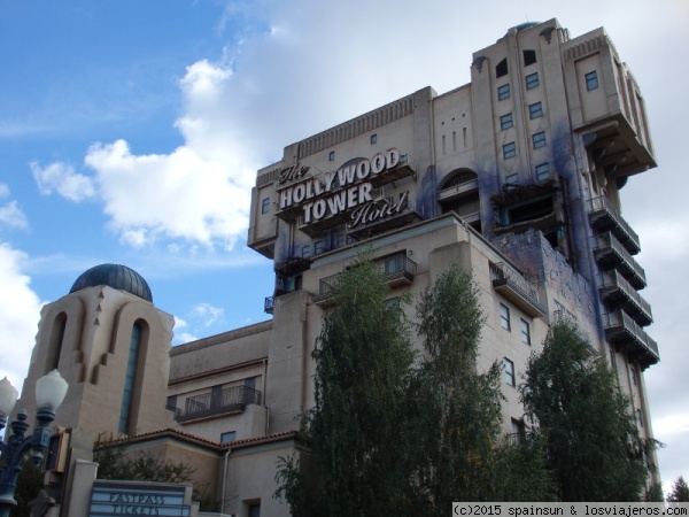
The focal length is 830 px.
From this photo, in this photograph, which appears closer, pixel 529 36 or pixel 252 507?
pixel 252 507

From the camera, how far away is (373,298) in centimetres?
2728

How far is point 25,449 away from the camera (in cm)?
1499

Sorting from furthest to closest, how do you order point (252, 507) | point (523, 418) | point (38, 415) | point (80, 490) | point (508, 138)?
point (508, 138) > point (523, 418) > point (252, 507) > point (80, 490) > point (38, 415)

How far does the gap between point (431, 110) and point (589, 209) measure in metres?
15.4

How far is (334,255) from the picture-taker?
44781mm

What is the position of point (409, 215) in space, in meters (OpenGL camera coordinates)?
(4.55, 3.02, -58.22)

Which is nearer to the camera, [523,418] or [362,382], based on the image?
[362,382]

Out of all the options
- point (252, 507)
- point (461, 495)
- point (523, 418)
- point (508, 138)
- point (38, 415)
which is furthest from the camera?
point (508, 138)

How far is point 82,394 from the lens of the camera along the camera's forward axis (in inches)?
1356

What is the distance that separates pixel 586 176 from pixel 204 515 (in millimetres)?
39854

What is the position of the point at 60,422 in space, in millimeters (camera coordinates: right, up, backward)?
(-11836, -6815, -34594)

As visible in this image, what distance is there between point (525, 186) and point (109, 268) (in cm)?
2716

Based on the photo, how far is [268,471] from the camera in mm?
29844

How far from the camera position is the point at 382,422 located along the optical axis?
2483 cm

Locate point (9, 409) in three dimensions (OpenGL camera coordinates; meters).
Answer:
(-6.16, -2.78, -15.28)

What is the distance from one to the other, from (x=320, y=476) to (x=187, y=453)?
7.11m

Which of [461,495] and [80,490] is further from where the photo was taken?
[461,495]

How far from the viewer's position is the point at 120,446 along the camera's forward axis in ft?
94.7

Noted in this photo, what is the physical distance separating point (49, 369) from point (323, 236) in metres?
29.4

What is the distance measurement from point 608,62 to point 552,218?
39.6 ft

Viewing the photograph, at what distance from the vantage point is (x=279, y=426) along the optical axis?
40844mm

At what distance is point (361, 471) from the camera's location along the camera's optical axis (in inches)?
955
